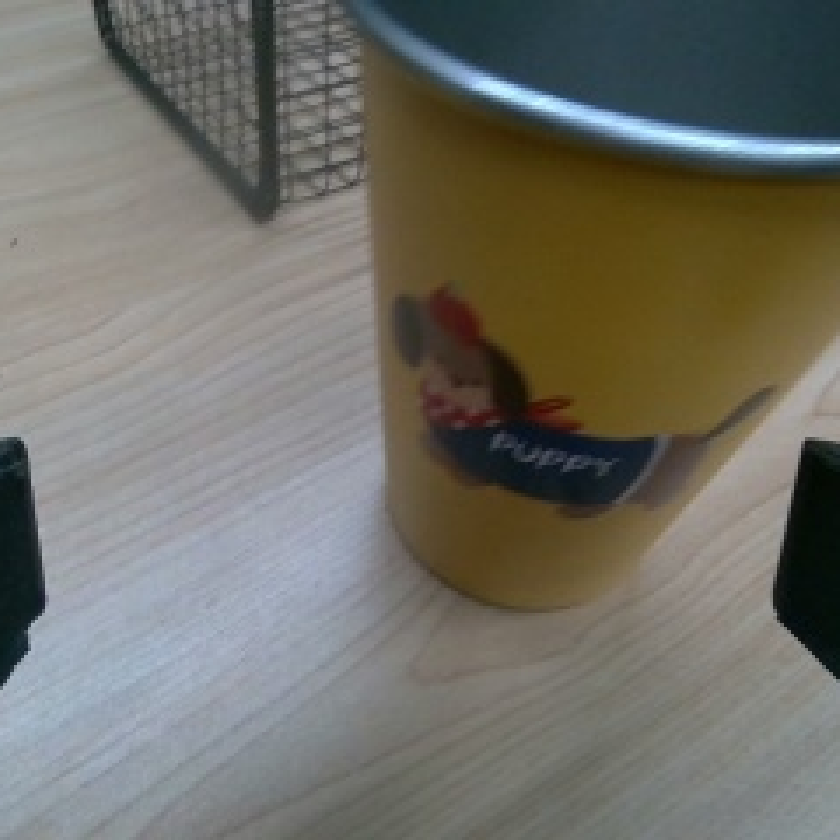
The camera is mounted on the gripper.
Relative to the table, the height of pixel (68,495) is 0.0 cm.
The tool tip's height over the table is 5.6 cm.
